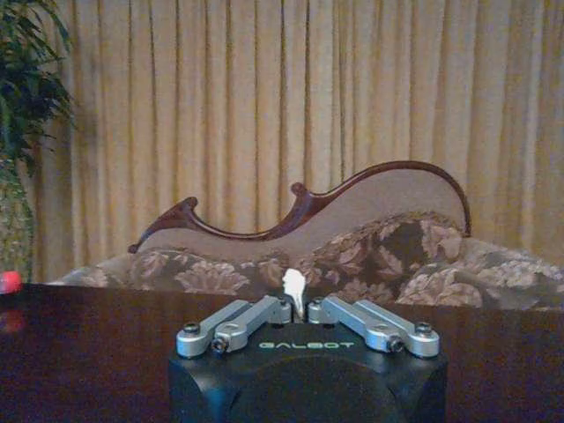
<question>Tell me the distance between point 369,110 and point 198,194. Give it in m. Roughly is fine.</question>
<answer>1.2m</answer>
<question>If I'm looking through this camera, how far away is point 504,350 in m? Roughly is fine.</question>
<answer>0.4m</answer>
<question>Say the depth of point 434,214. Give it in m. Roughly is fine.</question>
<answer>1.4m</answer>
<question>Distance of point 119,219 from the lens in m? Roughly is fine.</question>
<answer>2.4m</answer>
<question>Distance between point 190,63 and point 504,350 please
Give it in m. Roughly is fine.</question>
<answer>2.3m</answer>
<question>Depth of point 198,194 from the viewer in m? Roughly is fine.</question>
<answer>2.3m</answer>
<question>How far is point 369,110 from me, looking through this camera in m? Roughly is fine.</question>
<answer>2.2m</answer>
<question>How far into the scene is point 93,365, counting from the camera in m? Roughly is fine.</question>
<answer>0.4m</answer>
